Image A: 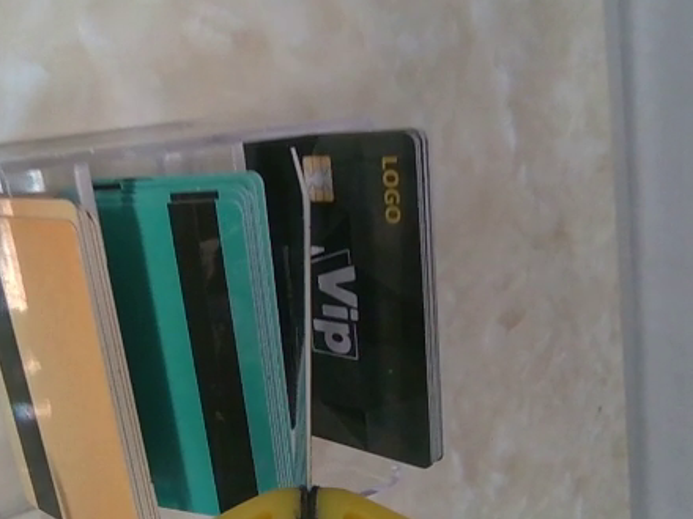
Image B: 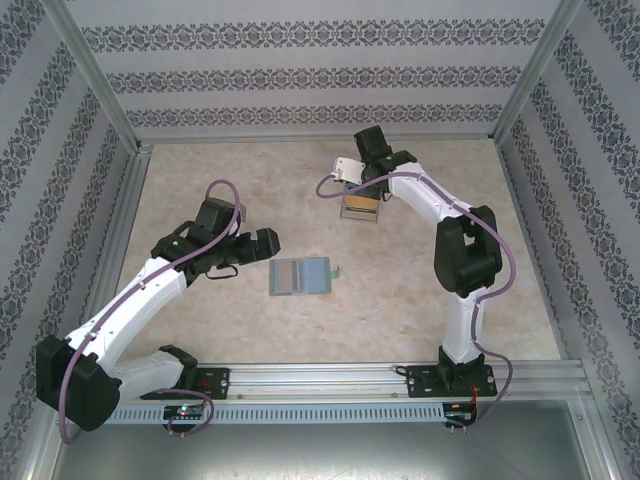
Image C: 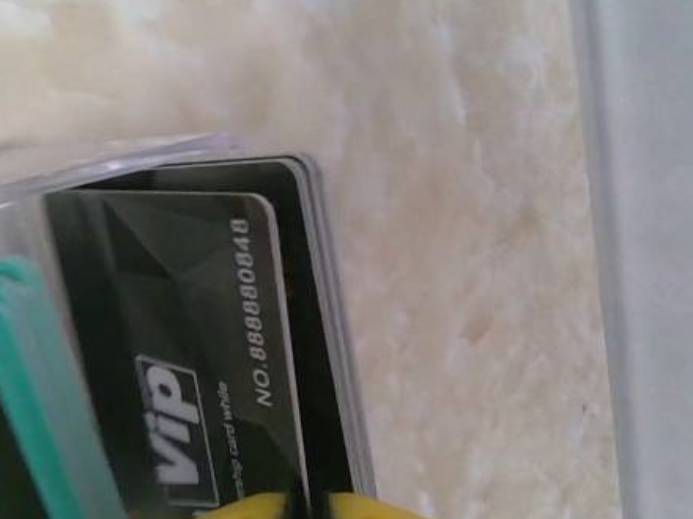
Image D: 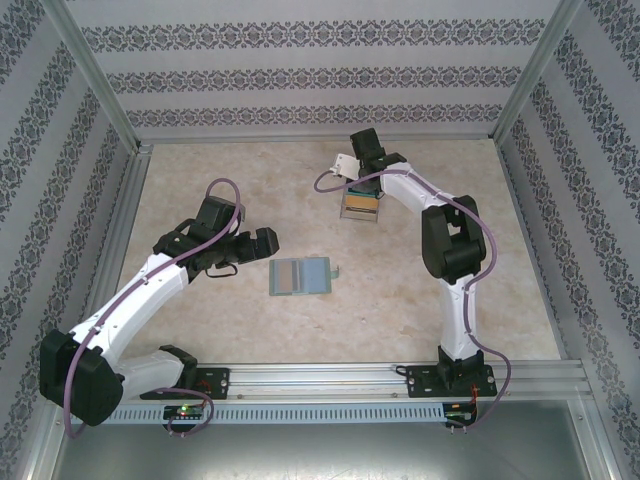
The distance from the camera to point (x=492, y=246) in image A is 27.7 centimetres.
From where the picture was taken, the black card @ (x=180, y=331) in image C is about 9.6 centimetres away.
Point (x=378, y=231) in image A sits 14.7 centimetres from the camera.
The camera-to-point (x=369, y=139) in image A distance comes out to 14.2 centimetres.
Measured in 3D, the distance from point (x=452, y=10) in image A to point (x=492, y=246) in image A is 9.8 centimetres.
